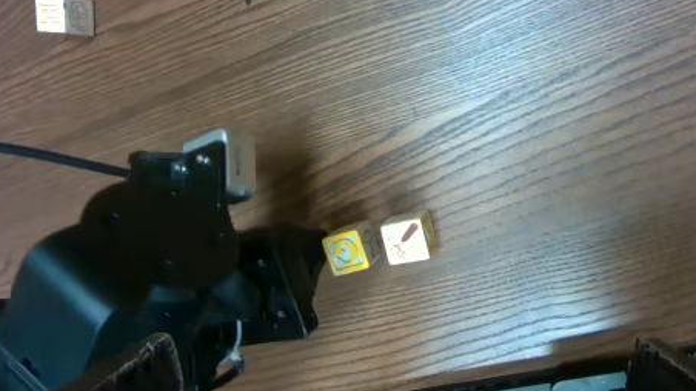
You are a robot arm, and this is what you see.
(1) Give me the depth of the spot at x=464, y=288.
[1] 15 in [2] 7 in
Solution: 1
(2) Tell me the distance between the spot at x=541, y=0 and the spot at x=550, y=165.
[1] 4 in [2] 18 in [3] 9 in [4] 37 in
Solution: 1
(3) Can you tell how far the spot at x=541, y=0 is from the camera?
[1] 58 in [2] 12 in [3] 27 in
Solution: 2
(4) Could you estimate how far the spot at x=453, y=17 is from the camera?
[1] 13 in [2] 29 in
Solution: 1
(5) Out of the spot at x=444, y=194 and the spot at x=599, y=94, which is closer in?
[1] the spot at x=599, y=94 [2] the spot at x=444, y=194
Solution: 1
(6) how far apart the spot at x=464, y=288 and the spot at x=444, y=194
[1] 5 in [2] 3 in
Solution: 2
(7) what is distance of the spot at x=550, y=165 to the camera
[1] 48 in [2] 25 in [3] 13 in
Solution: 3
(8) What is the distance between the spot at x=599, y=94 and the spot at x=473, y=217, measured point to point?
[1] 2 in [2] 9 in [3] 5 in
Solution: 3
